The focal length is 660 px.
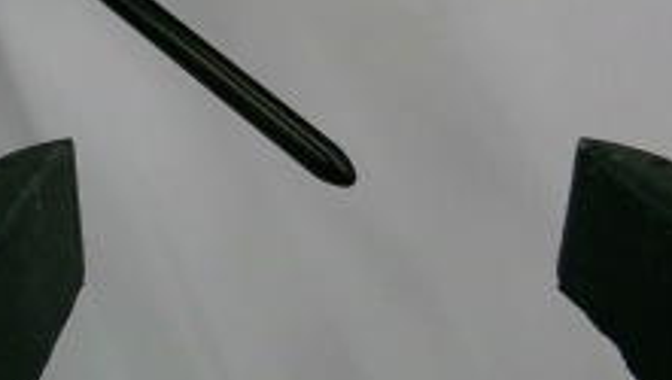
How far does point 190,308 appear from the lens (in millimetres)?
200

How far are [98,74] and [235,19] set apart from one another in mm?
57

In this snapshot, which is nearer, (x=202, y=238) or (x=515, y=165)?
(x=202, y=238)

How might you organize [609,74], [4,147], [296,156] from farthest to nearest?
1. [609,74]
2. [4,147]
3. [296,156]

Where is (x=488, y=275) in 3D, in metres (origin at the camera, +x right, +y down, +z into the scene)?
(0.053, 0.029, 0.243)

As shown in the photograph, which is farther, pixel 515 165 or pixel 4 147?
pixel 515 165

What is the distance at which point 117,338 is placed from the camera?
0.621 ft

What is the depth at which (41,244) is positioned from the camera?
3.19 inches

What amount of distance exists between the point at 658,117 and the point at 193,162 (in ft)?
0.690

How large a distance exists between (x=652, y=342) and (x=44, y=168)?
0.264 ft

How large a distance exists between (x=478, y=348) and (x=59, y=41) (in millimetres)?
176

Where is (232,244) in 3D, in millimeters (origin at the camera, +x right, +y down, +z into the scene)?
(-34, 17, 212)

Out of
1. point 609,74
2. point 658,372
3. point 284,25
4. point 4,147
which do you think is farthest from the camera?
point 609,74

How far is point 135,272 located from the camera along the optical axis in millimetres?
198

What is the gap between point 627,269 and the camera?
0.092 m

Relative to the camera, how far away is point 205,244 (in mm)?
208

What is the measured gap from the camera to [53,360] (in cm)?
18.1

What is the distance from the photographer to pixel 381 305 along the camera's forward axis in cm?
22.4

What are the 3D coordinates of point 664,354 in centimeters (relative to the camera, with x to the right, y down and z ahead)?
(4.0, 2.0, 8.7)

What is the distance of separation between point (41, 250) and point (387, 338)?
154 millimetres

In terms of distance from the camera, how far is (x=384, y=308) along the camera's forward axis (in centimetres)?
22.4

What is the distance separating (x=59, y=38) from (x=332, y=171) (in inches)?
5.39

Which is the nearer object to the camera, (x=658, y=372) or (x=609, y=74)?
(x=658, y=372)
